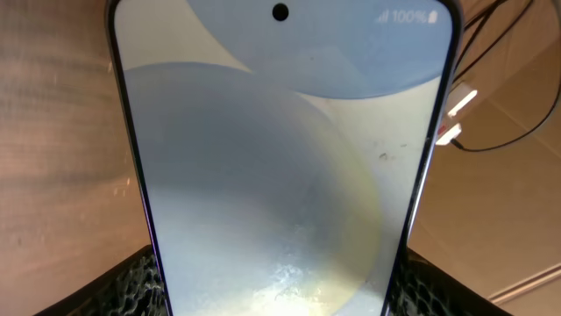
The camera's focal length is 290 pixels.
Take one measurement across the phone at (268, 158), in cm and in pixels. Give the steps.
Actual size ≈ 7.6 cm
Edges: (134, 158), (429, 158)
Size in pixels = 429 − 134 = 295 px
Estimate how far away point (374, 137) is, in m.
0.07
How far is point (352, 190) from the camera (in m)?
0.07
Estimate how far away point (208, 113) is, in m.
0.07
